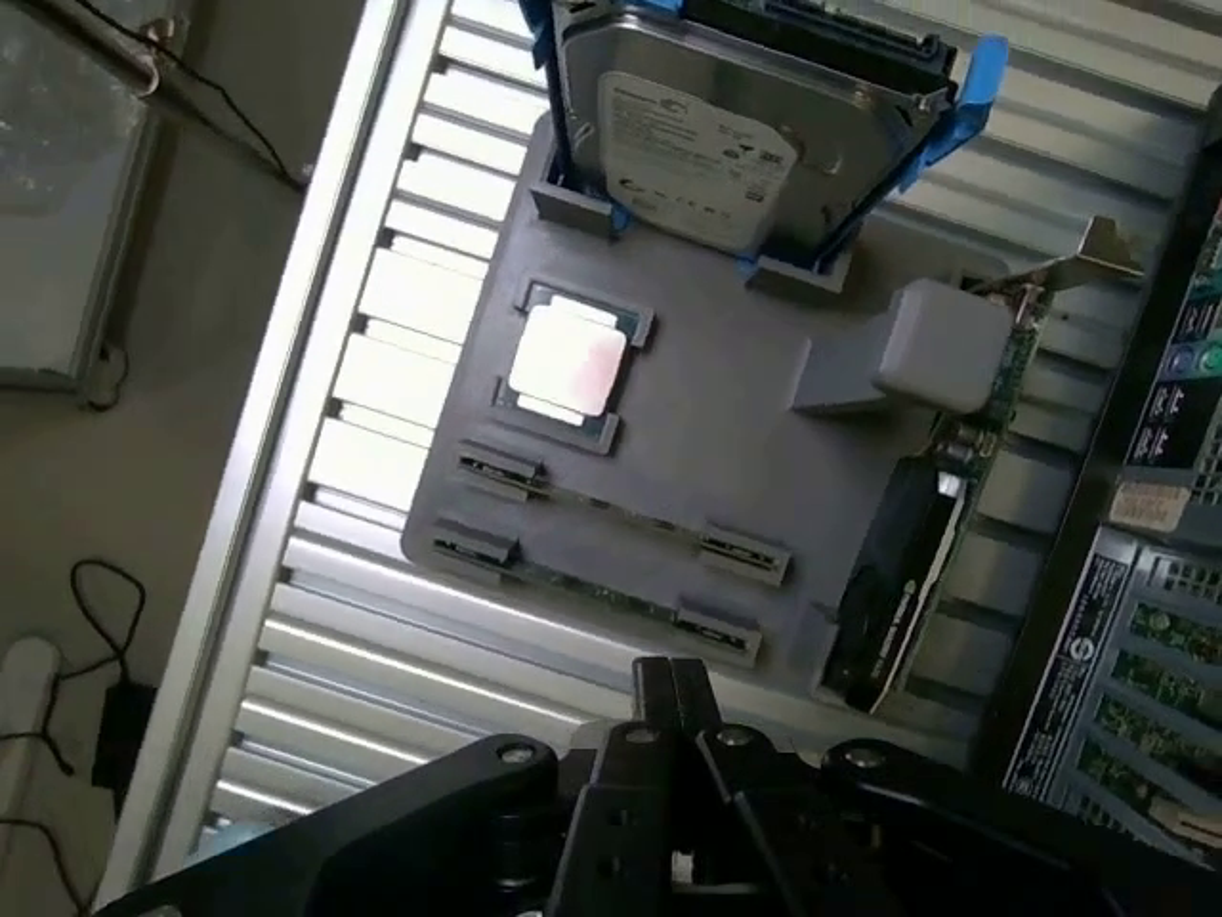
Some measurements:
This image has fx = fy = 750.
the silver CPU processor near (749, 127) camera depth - 21.0cm
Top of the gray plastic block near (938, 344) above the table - 14.9cm
